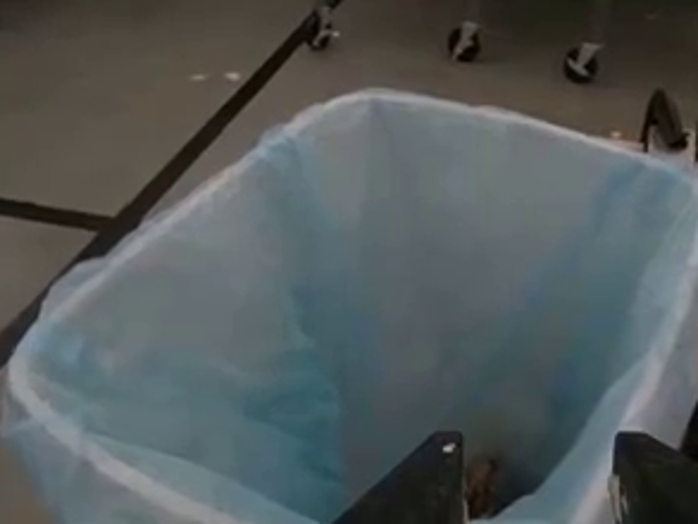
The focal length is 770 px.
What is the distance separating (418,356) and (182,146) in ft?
7.646

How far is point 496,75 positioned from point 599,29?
0.404 metres

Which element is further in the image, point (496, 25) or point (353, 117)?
point (496, 25)

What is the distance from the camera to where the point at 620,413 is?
20.2 centimetres

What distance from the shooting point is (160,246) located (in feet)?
0.921

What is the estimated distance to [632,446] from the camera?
3.71 inches

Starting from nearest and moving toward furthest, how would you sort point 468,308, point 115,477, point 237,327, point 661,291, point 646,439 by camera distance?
point 646,439 < point 115,477 < point 661,291 < point 237,327 < point 468,308

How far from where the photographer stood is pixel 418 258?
14.63 inches

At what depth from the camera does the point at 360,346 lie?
0.378 meters

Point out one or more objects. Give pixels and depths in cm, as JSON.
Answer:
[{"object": "liner", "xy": [379, 301], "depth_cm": 37.7}]

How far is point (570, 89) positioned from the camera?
2752 millimetres

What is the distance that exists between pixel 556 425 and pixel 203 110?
2.548m

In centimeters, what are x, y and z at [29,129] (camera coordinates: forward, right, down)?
(274.2, -101.4, -41.9)

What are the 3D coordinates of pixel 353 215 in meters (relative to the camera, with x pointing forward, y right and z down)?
(0.360, 0.004, -0.021)

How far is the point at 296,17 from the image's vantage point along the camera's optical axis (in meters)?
3.366

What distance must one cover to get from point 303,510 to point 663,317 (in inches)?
7.31

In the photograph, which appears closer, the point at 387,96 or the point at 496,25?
the point at 387,96

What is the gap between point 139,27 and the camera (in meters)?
3.346
